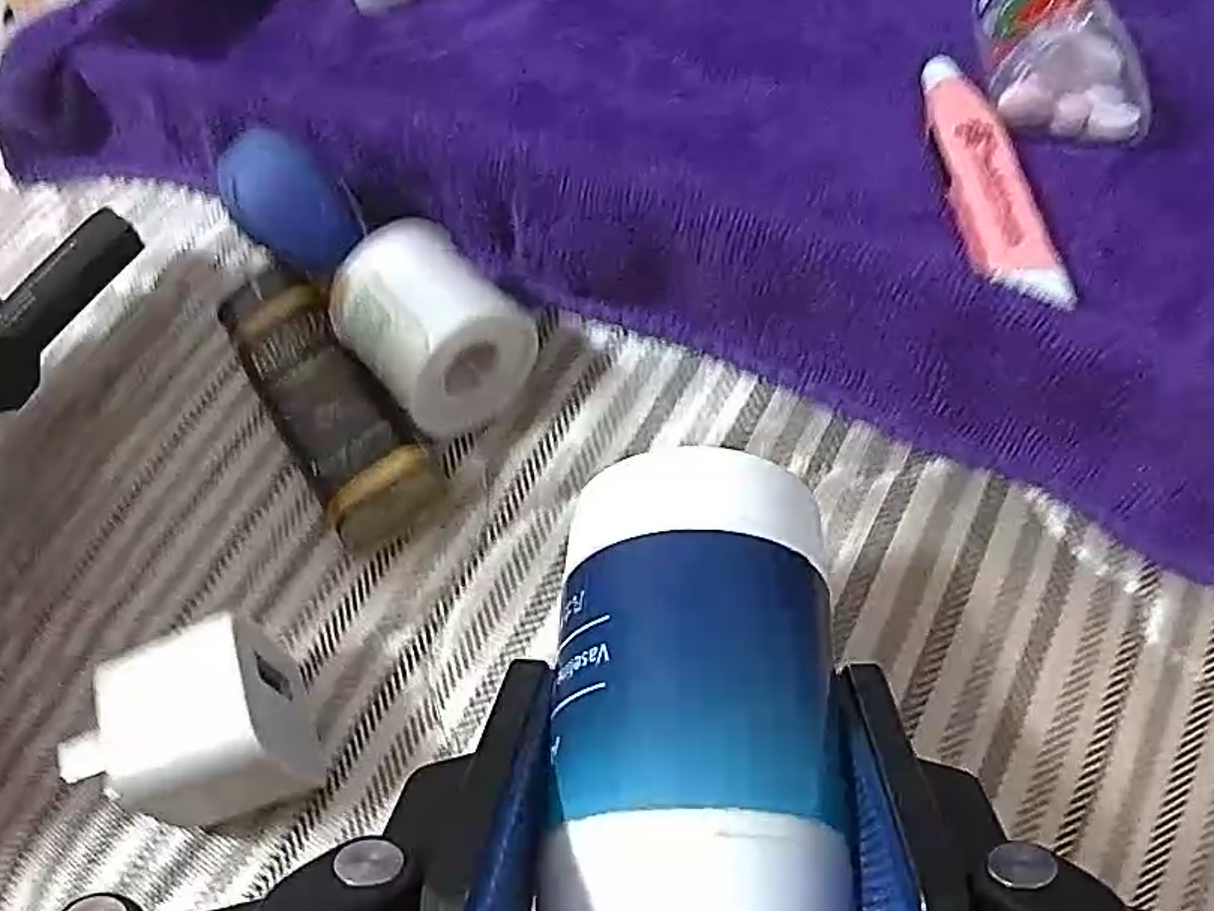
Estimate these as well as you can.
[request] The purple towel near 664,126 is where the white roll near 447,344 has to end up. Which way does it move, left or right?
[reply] Right.
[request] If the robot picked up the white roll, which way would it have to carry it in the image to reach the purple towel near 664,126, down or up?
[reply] Up.
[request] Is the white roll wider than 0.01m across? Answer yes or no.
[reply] Yes.
